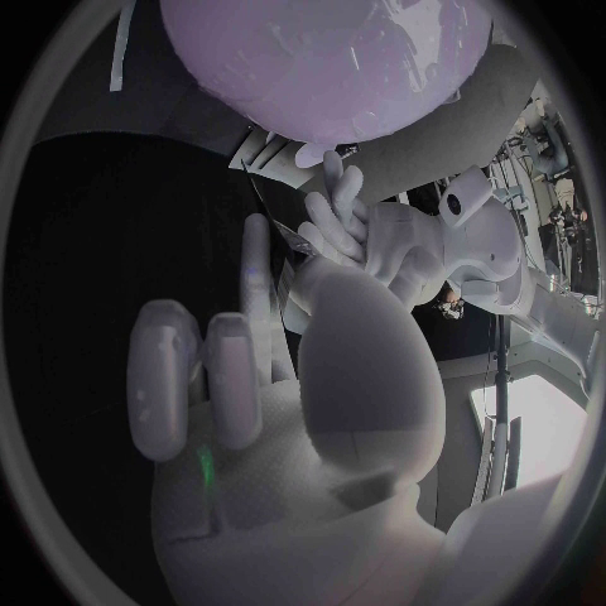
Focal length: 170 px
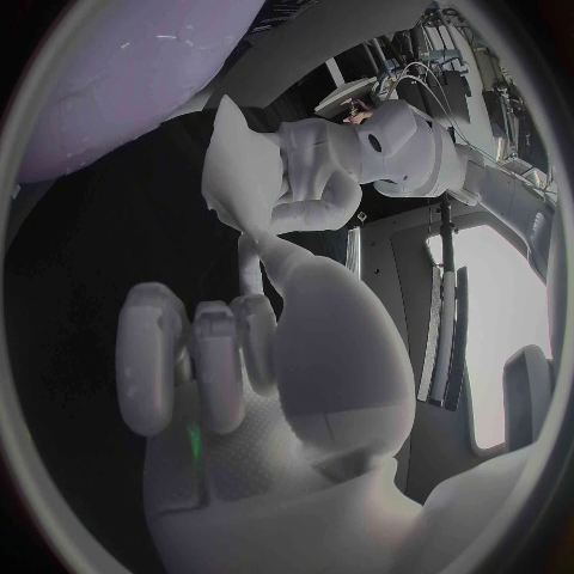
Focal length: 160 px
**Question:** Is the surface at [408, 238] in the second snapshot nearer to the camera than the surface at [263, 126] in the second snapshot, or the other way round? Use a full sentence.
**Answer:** Of the surface at [263, 126] in the second snapshot and the surface at [408, 238] in the second snapshot, the shallower in depth is the surface at [263, 126] in the second snapshot.

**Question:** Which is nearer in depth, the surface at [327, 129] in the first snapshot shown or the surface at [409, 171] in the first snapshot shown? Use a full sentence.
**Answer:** Of the surface at [327, 129] in the first snapshot shown and the surface at [409, 171] in the first snapshot shown, the shallower in depth is the surface at [327, 129] in the first snapshot shown.

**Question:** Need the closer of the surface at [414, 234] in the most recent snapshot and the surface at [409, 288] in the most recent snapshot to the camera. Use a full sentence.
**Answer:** Between the surface at [414, 234] in the most recent snapshot and the surface at [409, 288] in the most recent snapshot, the one more in the foreground is the surface at [409, 288] in the most recent snapshot.

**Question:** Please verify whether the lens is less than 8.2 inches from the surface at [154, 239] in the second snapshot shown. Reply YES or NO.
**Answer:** NO

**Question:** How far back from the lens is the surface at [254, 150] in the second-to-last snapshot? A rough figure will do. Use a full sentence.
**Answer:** The distance between the camera and the surface at [254, 150] in the second-to-last snapshot comes out to 9 inches.

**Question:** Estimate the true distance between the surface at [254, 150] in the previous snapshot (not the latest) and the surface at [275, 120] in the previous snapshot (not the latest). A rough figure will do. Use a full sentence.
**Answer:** The segment joining the surface at [254, 150] in the previous snapshot (not the latest) and the surface at [275, 120] in the previous snapshot (not the latest) has a length of 9 inches.

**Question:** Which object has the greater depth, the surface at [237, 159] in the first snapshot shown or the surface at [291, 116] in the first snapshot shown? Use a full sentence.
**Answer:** Of the surface at [237, 159] in the first snapshot shown and the surface at [291, 116] in the first snapshot shown, the one with the larger depth is the surface at [237, 159] in the first snapshot shown.

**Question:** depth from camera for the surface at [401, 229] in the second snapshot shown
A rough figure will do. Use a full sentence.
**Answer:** From the lens, the surface at [401, 229] in the second snapshot shown is about 79 inches away.

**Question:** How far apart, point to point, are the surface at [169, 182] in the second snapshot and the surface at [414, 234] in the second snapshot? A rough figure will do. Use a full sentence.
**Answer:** The straight-line distance between the surface at [169, 182] in the second snapshot and the surface at [414, 234] in the second snapshot is 104 inches.

